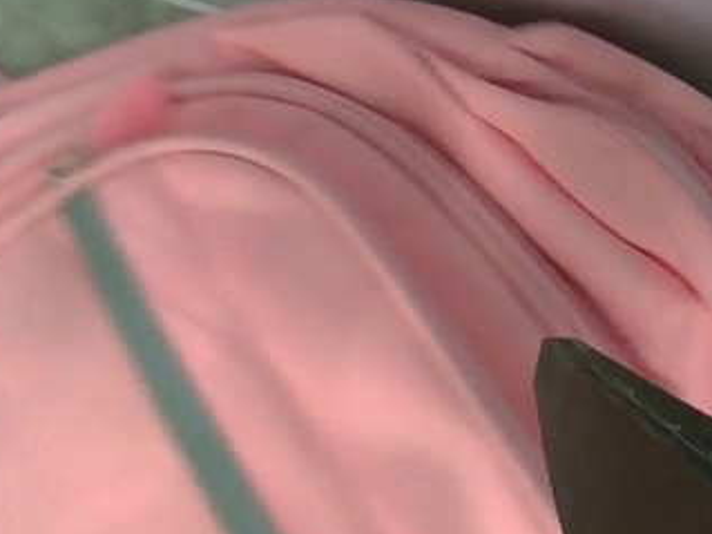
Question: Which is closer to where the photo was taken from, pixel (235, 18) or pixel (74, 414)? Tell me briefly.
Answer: Depth-wise, of pixel (235, 18) and pixel (74, 414), the nearer is pixel (74, 414).

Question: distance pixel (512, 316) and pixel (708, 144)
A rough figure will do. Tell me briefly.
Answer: The straight-line distance between pixel (512, 316) and pixel (708, 144) is 6 cm.

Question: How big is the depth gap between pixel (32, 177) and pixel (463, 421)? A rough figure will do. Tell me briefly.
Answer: Seen from the camera, pixel (32, 177) lies further off than pixel (463, 421) by about 6 cm.

